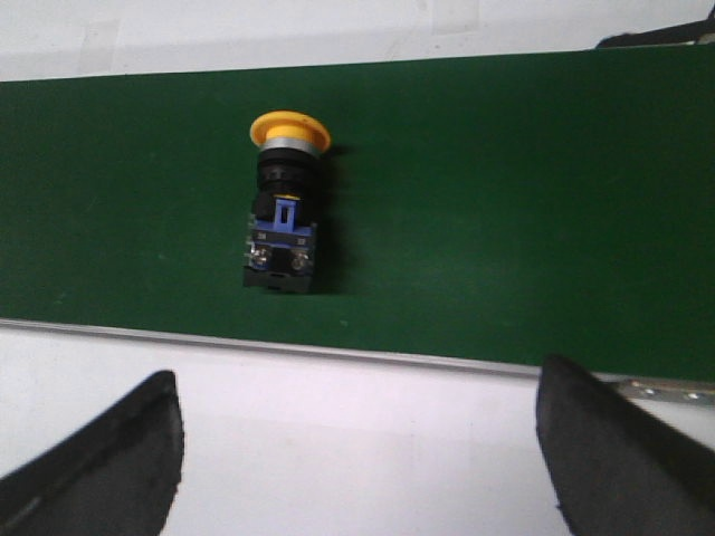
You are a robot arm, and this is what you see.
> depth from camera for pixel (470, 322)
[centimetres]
24.3 cm
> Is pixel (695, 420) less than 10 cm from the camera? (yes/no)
no
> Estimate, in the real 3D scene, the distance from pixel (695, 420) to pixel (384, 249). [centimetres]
17.6 cm
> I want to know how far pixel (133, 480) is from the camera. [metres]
0.092 m
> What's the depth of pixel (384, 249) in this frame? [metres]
0.262 m
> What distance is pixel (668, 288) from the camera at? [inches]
9.0 in
